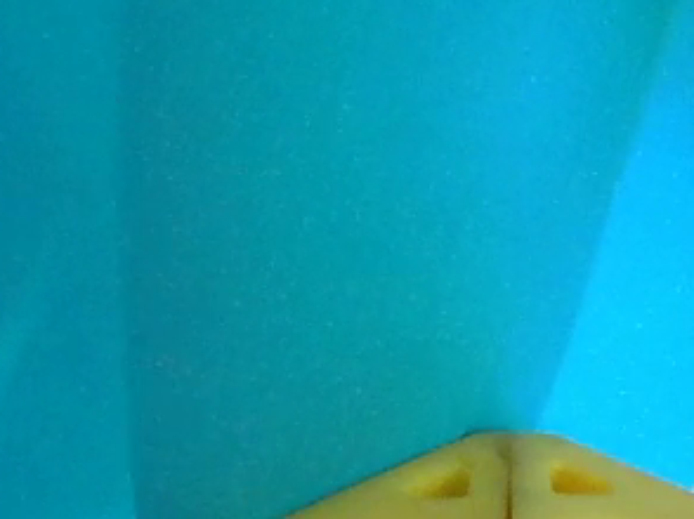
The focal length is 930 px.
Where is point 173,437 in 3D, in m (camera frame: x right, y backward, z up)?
(-0.013, -0.075, -0.013)

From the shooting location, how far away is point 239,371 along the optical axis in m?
0.076

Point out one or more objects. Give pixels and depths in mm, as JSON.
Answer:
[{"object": "creased cyan paper", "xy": [331, 48], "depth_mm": 68}]

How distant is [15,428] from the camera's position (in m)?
0.068

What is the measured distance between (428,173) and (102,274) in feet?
0.087

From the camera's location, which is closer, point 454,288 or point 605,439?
point 454,288

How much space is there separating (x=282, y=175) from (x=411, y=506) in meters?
0.029

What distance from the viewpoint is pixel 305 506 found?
0.277 ft

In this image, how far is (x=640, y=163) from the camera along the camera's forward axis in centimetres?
9.1

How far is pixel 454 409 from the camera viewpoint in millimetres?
90

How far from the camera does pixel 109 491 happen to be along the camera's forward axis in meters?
0.074

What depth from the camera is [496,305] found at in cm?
8.7

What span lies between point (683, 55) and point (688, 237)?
0.022 m

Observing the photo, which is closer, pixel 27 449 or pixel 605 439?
pixel 27 449

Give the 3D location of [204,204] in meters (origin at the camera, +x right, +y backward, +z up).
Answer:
(-0.010, -0.068, 0.004)

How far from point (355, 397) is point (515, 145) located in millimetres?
26

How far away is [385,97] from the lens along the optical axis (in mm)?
72
